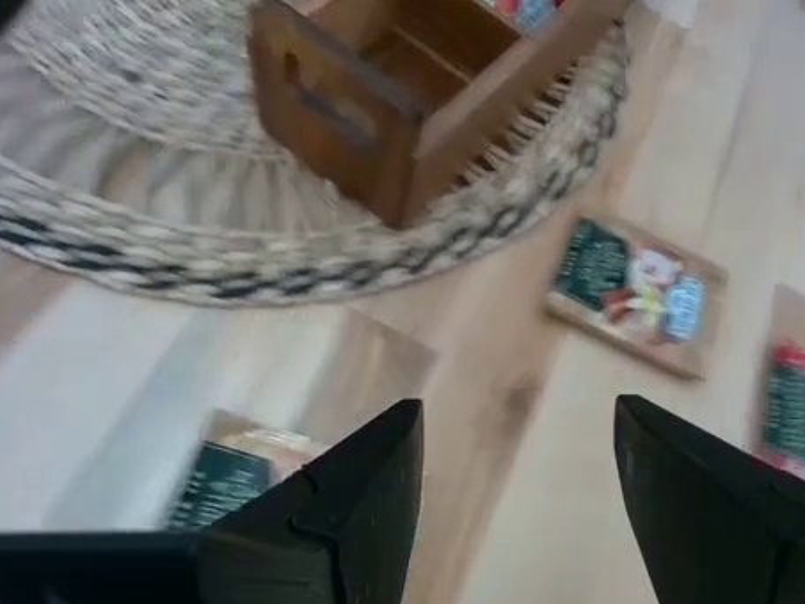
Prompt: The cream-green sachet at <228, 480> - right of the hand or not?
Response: No.

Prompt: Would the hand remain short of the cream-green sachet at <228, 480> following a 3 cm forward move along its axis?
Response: Yes.

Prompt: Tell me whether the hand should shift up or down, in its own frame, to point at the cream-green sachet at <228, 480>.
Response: Down.

